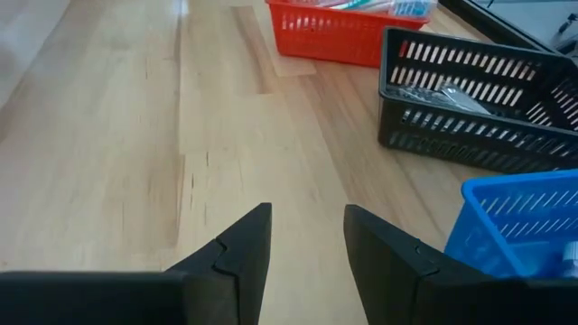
gripper close to the black bin at (x=518, y=140): should it move right or left to line up? Right
Is the gripper to the left or right of the blue bin at (x=517, y=224) in the image? Left
The direction from the blue bin at (x=517, y=224) to the black bin at (x=518, y=140) in the image: down or up? Up
